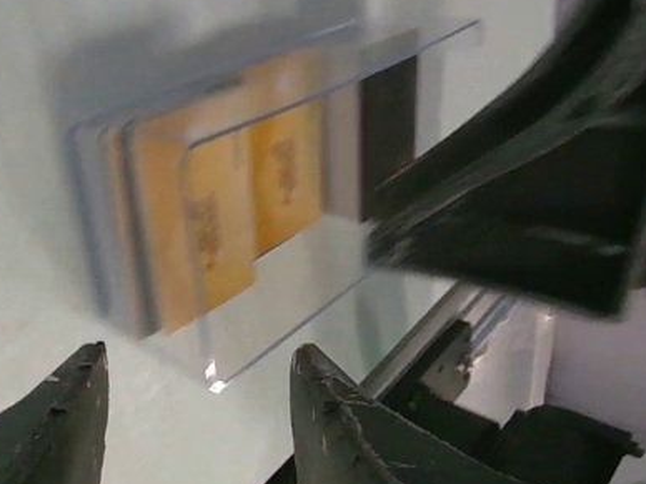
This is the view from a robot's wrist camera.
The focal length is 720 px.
measured depth of the point at <272, 429>:
16.3 inches
nearer item, the point at <358, 404> vs the point at <130, 55>:
the point at <358, 404>
the point at <130, 55> to the point at <477, 233> dist:
5.6 inches
lens-to-point at <263, 178> distance:
12.8 inches
farther item, the point at <305, 419> vs the point at <403, 55>:
the point at <403, 55>
